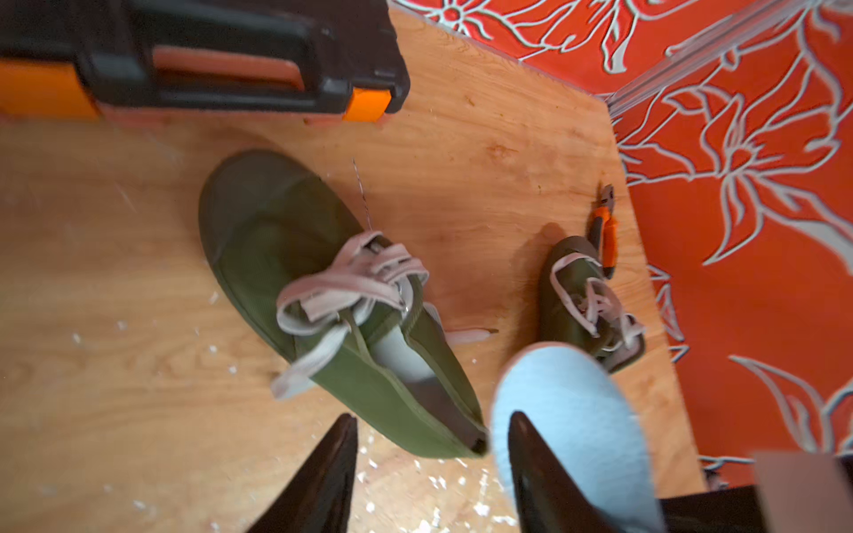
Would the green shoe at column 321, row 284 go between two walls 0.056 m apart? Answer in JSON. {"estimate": false}
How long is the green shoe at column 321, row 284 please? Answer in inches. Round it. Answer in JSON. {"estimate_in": 9}
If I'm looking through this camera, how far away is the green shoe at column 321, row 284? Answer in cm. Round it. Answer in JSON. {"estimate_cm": 16}
